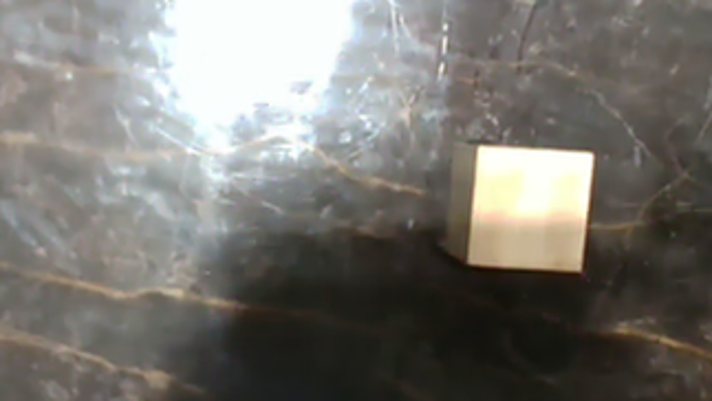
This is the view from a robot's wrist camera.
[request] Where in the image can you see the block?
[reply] column 519, row 208
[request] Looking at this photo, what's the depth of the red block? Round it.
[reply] Red block not found.
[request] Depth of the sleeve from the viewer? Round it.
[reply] Not in view.
